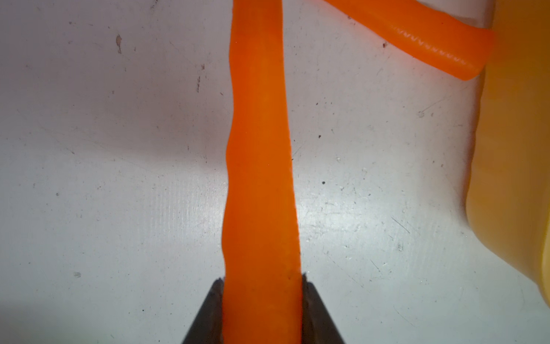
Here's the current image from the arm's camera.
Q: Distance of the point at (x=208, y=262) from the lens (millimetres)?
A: 198 millimetres
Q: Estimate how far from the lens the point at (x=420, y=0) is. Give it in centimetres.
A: 16.9 centimetres
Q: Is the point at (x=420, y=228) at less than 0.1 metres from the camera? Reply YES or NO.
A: NO
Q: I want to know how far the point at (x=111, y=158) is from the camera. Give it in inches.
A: 6.6 inches
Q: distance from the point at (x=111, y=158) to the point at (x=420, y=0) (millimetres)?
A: 238 millimetres
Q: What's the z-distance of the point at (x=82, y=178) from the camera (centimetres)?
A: 17.0 centimetres
